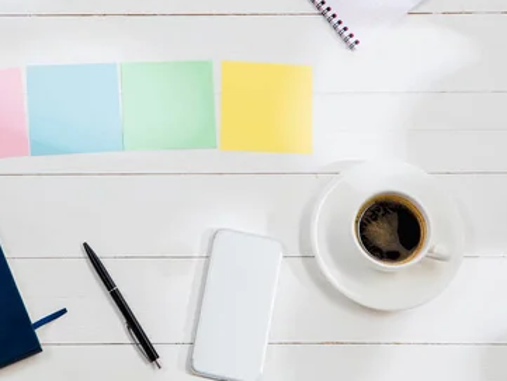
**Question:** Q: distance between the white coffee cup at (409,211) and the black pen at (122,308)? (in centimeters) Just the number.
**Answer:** 27.4

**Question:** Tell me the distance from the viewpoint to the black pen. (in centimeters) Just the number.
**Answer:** 118.6

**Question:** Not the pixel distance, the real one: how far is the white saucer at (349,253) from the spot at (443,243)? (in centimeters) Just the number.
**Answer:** 8.4

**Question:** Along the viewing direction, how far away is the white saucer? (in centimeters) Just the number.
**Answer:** 116.3

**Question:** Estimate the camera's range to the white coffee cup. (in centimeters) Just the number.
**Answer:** 114.8

